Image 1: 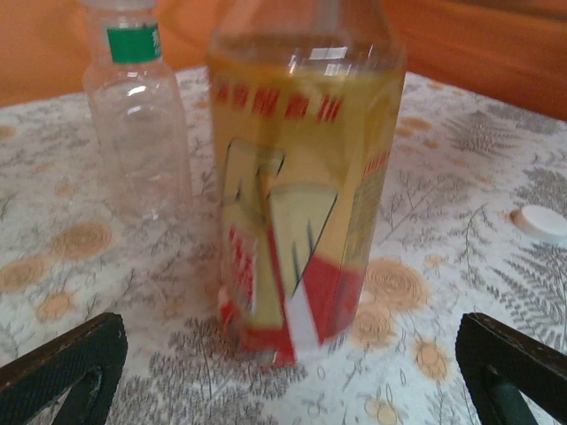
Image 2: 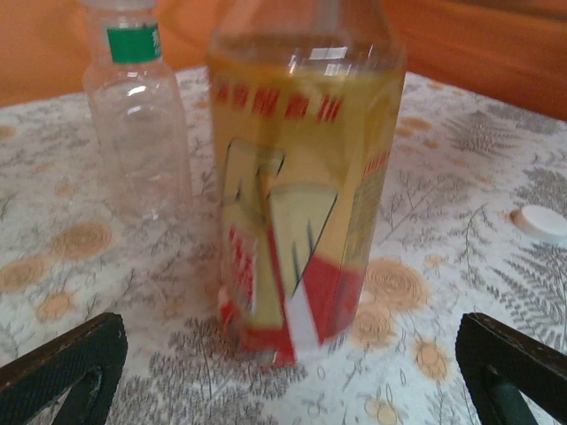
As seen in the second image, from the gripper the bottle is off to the left.
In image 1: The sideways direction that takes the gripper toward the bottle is left.
